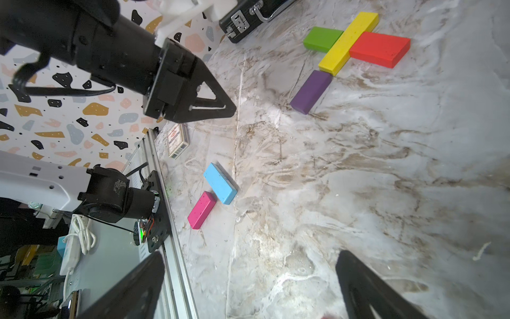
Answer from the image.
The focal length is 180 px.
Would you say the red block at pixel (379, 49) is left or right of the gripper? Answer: right
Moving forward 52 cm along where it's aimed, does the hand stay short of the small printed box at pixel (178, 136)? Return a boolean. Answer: false
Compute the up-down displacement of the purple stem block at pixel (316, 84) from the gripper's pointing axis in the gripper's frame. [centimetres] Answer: 6.0 cm up
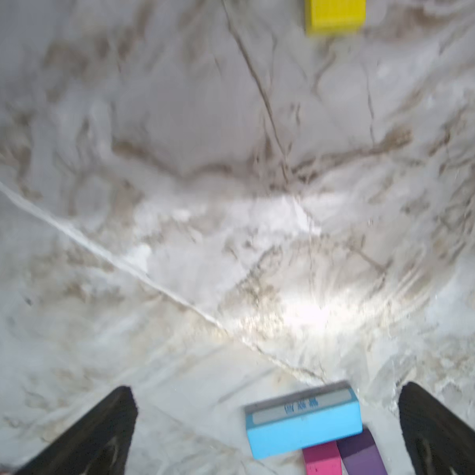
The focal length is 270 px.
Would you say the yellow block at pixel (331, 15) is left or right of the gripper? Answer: right
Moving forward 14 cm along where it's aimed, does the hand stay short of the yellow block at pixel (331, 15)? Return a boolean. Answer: false
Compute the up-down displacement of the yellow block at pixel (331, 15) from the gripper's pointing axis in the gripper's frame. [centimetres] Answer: 12.5 cm up
